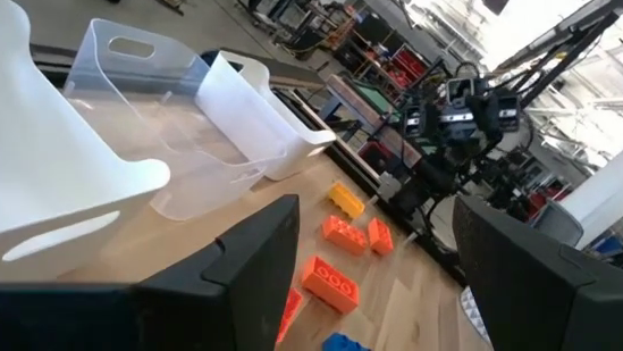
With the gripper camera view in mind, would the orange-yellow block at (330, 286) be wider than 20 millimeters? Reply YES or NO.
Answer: YES.
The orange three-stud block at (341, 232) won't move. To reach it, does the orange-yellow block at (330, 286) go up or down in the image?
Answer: up
